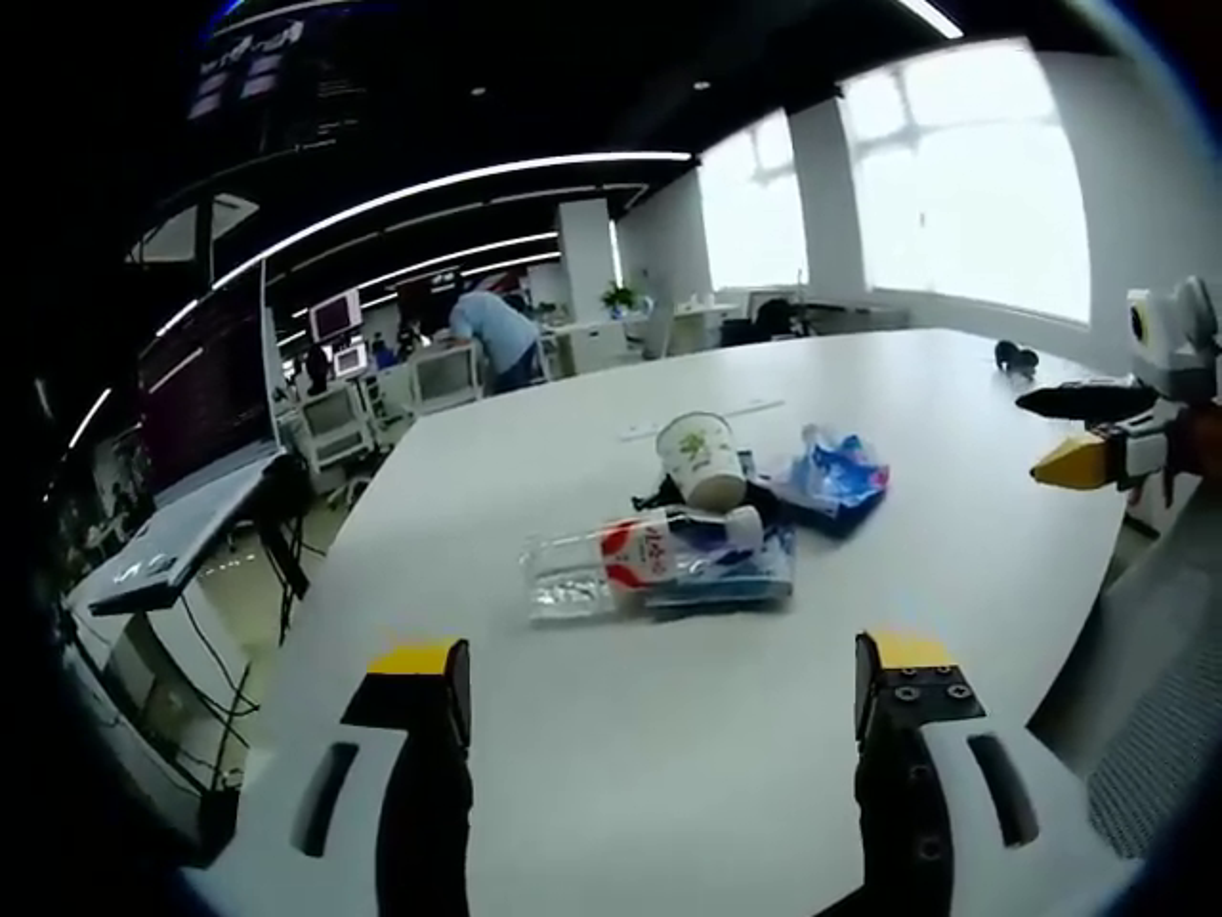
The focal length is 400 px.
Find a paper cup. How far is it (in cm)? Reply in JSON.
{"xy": [703, 461], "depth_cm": 33.7}
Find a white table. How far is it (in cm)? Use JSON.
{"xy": [573, 765], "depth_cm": 17.2}
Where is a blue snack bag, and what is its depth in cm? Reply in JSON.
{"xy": [835, 476], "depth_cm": 36.7}
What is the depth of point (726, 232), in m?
3.818
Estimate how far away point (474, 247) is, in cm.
487.1
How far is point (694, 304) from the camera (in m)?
3.595
